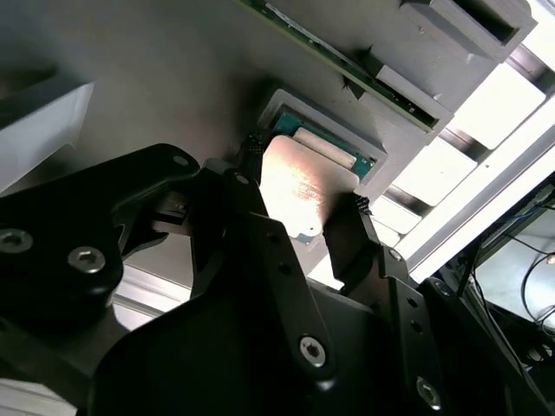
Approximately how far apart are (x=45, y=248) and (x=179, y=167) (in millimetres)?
47

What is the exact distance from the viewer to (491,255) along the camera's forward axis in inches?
44.78

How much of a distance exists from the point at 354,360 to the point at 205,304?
0.109 feet

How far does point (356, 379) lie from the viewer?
6.8 cm

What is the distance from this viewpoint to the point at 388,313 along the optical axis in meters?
0.087

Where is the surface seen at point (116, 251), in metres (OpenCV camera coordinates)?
(-0.032, 0.009, 0.069)

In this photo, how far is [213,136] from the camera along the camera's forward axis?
15.8 centimetres

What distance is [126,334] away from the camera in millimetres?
62

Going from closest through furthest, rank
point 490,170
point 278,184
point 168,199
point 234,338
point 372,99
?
1. point 234,338
2. point 168,199
3. point 372,99
4. point 278,184
5. point 490,170

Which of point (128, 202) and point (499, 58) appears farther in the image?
point (499, 58)

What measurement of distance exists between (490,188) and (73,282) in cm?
19.4

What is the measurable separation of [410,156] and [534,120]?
0.061m

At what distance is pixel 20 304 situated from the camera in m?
0.056

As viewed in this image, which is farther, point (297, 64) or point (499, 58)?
point (297, 64)

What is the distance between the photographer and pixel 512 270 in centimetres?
117.6

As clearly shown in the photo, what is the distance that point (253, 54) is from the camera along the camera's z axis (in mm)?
138

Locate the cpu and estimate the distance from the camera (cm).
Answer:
[299,186], 14.5 cm

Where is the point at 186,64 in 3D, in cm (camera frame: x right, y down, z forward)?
(-3.7, -5.8, 14.1)
